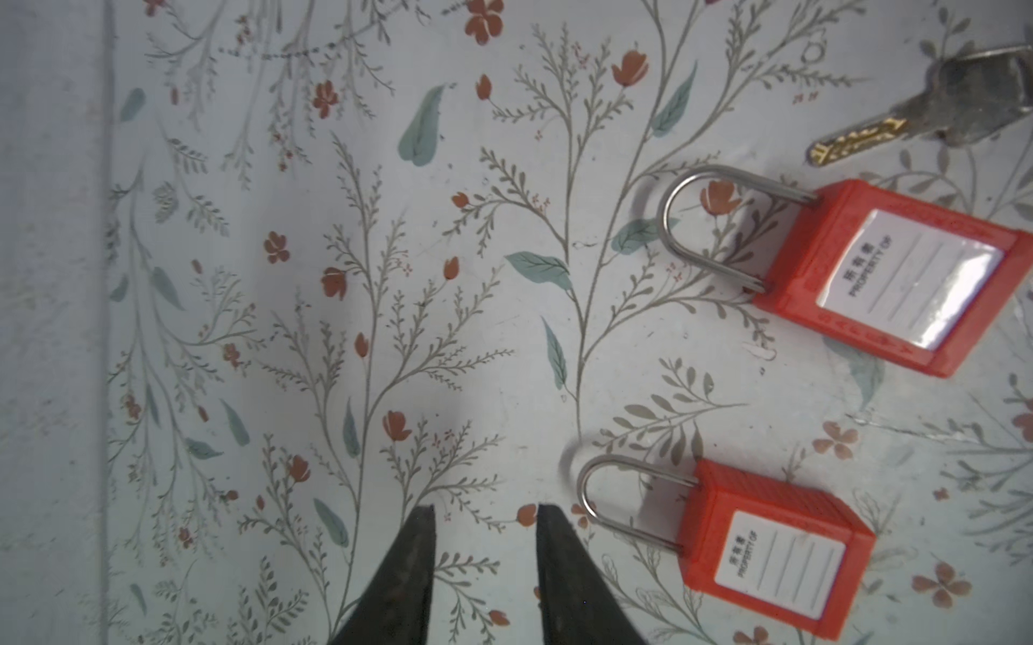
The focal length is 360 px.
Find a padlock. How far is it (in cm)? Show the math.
Position in the image: (772, 547)
Endpoints: (696, 590), (742, 471)
Apparent size = √((742 − 696)² + (590 − 471)²) = 128 px
Real size ≈ 4.2 cm
Depth = focal length × real size / apparent size = 360 × 4.2 / 128 = 11.8 cm
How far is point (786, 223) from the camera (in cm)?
12.1
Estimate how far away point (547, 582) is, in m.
0.090
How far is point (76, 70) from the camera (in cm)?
23.5
